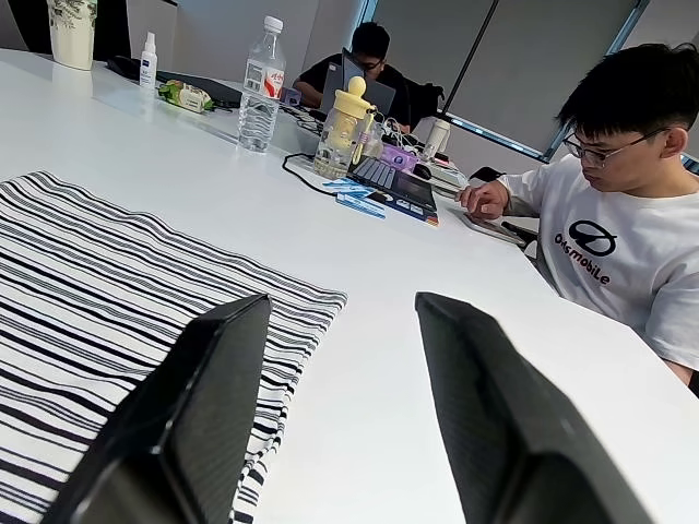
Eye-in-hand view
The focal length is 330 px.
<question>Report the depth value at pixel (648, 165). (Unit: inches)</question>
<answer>24.7 in</answer>
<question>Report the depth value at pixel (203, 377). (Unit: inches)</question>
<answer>2.4 in</answer>
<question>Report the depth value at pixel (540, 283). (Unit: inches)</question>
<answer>23.9 in</answer>
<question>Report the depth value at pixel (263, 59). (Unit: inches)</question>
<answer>23.6 in</answer>
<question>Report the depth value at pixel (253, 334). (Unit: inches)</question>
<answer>3.5 in</answer>
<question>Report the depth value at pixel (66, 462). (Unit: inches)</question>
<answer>5.9 in</answer>
